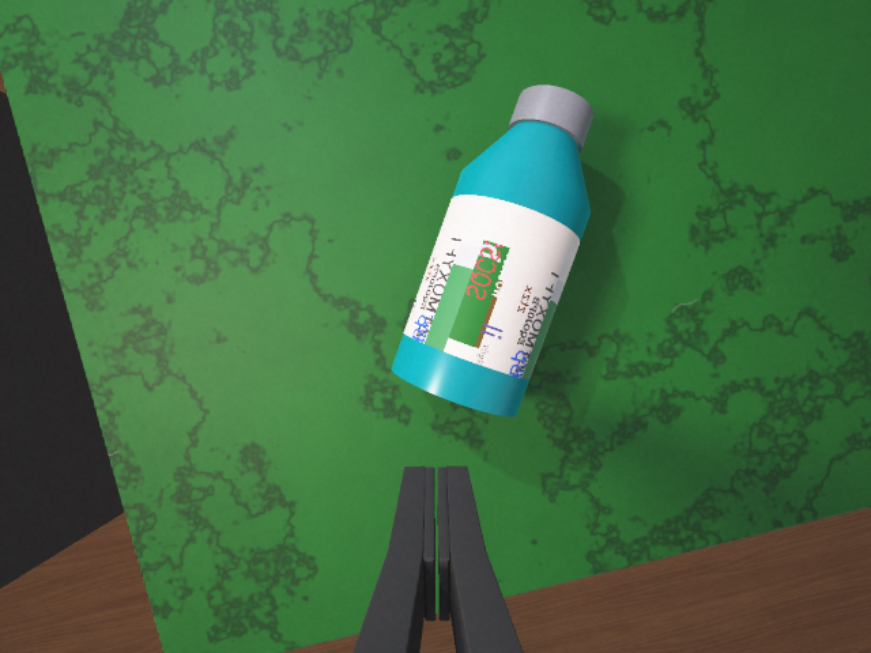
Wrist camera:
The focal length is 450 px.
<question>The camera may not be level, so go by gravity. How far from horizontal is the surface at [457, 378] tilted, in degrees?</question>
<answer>~4°</answer>
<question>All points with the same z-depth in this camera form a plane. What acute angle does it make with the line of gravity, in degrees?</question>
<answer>~88°</answer>
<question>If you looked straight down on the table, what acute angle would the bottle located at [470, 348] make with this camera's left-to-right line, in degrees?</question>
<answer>~70°</answer>
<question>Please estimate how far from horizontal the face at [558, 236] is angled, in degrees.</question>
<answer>~34°</answer>
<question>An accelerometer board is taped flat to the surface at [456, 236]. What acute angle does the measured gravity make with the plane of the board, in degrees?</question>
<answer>~43°</answer>
